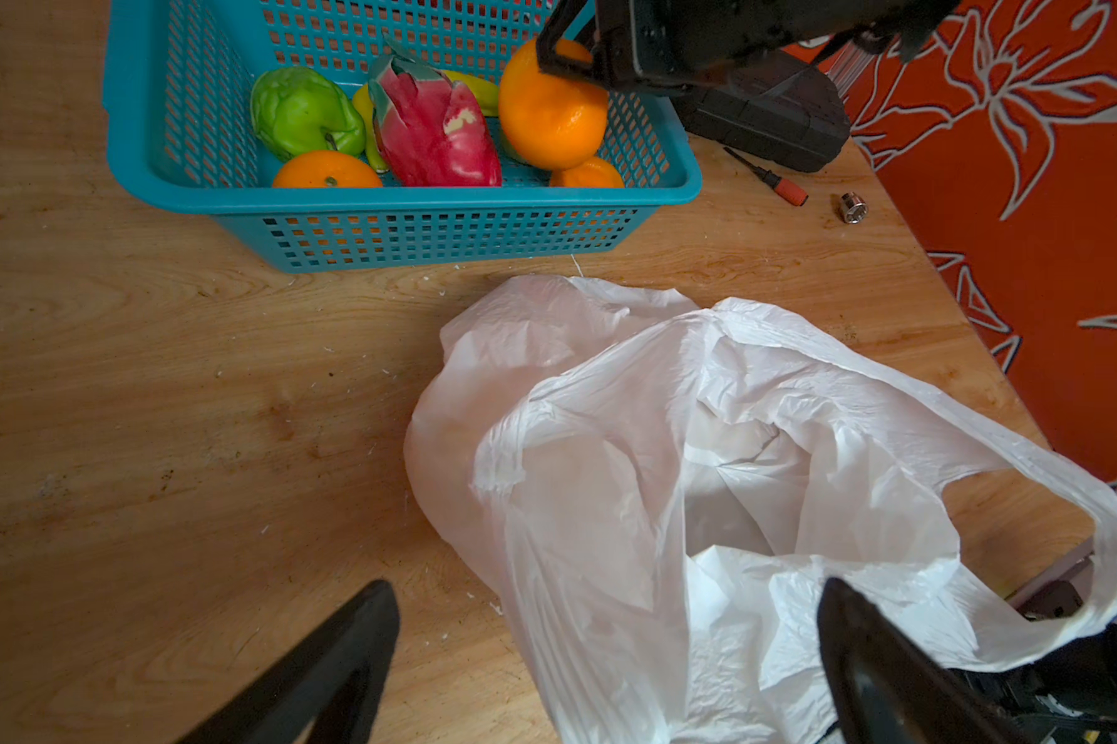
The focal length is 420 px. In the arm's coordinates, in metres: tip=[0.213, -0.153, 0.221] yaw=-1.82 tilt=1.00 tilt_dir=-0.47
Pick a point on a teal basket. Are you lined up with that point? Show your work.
Teal basket: at (190, 50)
Spot straight below the gripper: (493, 608)
Gap right in the image ≈ -0.234 m
Gap up in the image ≈ 0.293 m
Image right, in the arm's axes = (cos(yaw), sin(yaw)) = (cos(-1.82), sin(-1.82)) = (-0.247, -0.969)
Image up, in the arm's axes = (-sin(yaw), cos(yaw)) = (0.969, -0.247)
Move = gap right · image right + gap up · image up = -0.234 · (-0.247, -0.969) + 0.293 · (0.969, -0.247) = (0.342, 0.154) m
Goal = tip + move = (0.213, -0.153) + (0.342, 0.154) = (0.555, 0.001) m
Length of the move = √(0.342² + 0.154²) = 0.375 m
Lined up (within 0.02 m)? 0.375 ≥ 0.02, so no
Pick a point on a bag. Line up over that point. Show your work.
Bag: at (716, 491)
Spot straight below the gripper: (493, 608)
Gap right in the image ≈ 0.169 m
Gap up in the image ≈ 0.077 m
Image right, in the arm's axes = (cos(yaw), sin(yaw)) = (cos(-1.82), sin(-1.82)) = (-0.247, -0.969)
Image up, in the arm's axes = (-sin(yaw), cos(yaw)) = (0.969, -0.247)
Move = gap right · image right + gap up · image up = 0.169 · (-0.247, -0.969) + 0.077 · (0.969, -0.247) = (0.033, -0.183) m
Goal = tip + move = (0.213, -0.153) + (0.033, -0.183) = (0.246, -0.336) m
Length of the move = √(0.033² + (-0.183)²) = 0.186 m
Lined up to begin with (within 0.02 m)? 0.186 ≥ 0.02, so no
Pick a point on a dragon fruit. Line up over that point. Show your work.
Dragon fruit: at (437, 147)
Spot straight below the gripper: (493, 608)
Gap right in the image ≈ -0.080 m
Gap up in the image ≈ 0.271 m
Image right, in the arm's axes = (cos(yaw), sin(yaw)) = (cos(-1.82), sin(-1.82)) = (-0.247, -0.969)
Image up, in the arm's axes = (-sin(yaw), cos(yaw)) = (0.969, -0.247)
Move = gap right · image right + gap up · image up = -0.080 · (-0.247, -0.969) + 0.271 · (0.969, -0.247) = (0.282, 0.011) m
Goal = tip + move = (0.213, -0.153) + (0.282, 0.011) = (0.495, -0.142) m
Length of the move = √(0.282² + 0.011²) = 0.282 m
Lined up to begin with (within 0.02 m)? 0.282 ≥ 0.02, so no
